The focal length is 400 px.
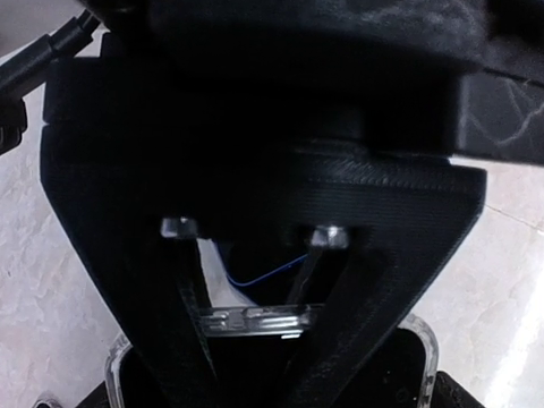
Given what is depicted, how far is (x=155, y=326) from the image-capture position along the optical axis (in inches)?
2.39

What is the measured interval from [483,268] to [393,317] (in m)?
0.18

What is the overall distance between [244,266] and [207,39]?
0.21 meters

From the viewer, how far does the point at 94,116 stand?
0.152 ft

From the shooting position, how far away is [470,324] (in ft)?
0.66

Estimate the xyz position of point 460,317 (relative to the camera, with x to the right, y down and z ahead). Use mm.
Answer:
(108, 65, 205)

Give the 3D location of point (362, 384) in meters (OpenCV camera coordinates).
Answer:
(0.020, 0.040, 0.081)

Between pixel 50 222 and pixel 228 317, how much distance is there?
29.1 centimetres

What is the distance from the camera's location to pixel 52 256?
0.29 meters

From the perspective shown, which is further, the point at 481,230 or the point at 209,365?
the point at 481,230

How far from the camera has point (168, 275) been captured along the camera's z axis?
0.06 metres

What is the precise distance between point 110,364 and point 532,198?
24.2 cm

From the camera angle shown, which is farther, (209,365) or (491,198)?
(491,198)

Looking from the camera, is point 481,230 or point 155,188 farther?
point 481,230

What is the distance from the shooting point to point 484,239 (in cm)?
21.4

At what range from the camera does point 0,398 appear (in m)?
0.27

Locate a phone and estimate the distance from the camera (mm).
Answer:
(401, 400), 81 mm

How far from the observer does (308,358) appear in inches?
2.56
